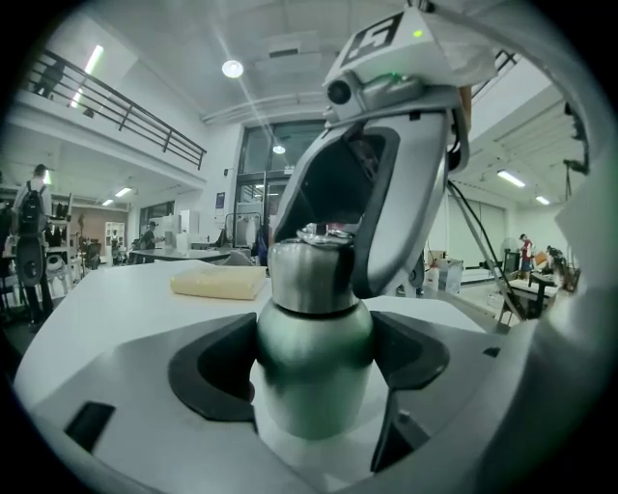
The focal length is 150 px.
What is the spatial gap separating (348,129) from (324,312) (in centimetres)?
12.2

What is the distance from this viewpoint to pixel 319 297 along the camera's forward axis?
6.8 centimetres

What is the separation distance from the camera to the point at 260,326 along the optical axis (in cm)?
7.8

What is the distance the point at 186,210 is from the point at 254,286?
471.9 centimetres

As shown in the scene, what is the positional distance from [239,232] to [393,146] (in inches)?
160.21

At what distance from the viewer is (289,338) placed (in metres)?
0.067

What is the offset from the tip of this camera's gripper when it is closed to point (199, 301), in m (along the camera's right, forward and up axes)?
(-0.259, 0.153, -0.074)

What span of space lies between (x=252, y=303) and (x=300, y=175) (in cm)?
28.2

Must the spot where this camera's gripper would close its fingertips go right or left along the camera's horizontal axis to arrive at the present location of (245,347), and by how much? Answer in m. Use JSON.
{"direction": "left", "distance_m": 0.048}

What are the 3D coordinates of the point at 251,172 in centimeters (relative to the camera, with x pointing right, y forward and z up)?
(-174.4, 373.9, 205.9)

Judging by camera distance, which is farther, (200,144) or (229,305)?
(200,144)

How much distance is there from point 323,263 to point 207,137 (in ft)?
19.544

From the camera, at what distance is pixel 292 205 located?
0.100m

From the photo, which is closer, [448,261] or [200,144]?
[448,261]

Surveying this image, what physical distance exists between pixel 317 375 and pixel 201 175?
204.72 inches

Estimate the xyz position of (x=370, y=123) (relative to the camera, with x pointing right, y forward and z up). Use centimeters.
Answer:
(3.8, 7.5, 7.9)

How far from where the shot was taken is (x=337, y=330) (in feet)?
0.223

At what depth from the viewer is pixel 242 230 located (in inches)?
141.59

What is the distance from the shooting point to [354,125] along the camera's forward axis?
8.8 cm

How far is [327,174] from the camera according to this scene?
111 mm

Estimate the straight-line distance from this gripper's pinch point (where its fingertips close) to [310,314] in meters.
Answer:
0.045

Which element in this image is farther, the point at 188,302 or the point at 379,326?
the point at 188,302

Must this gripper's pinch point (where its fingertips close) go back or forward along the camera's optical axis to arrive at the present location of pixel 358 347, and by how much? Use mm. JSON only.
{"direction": "back", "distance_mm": 42}

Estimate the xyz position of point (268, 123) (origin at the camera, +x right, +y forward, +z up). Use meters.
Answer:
(-1.344, 3.617, 3.731)

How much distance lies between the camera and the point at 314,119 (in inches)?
138.77

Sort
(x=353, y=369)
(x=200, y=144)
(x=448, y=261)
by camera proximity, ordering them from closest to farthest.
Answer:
(x=353, y=369), (x=448, y=261), (x=200, y=144)

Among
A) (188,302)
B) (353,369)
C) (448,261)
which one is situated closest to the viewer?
(353,369)
